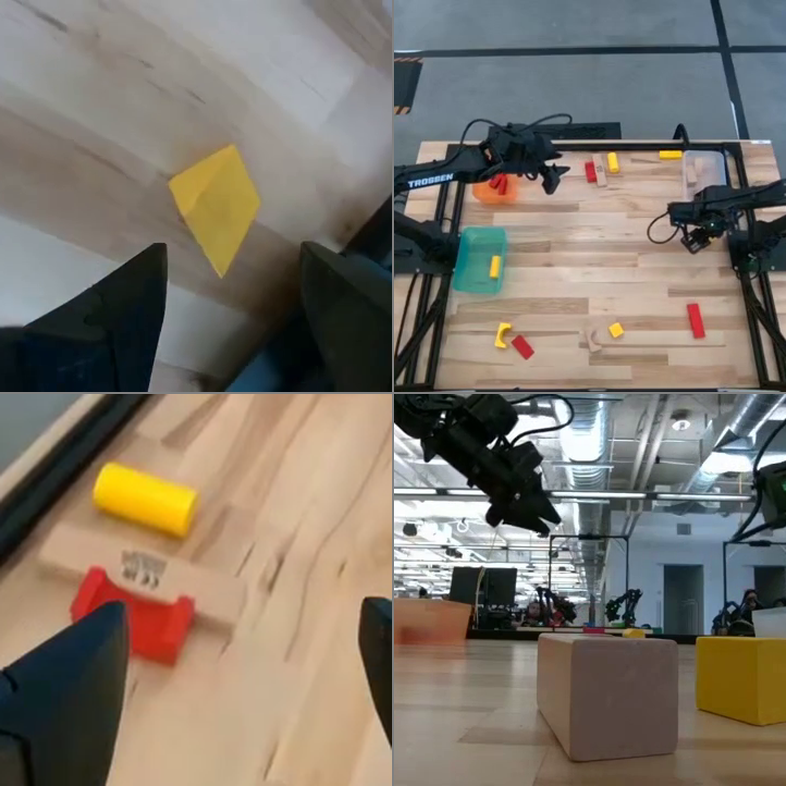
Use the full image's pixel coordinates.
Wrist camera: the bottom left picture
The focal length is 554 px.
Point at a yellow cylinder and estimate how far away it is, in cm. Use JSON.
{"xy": [144, 500], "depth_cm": 34.1}
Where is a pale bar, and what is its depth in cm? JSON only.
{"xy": [138, 572], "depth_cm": 32.0}
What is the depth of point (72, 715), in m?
0.073
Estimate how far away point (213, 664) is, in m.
0.307
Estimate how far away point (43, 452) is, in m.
0.367
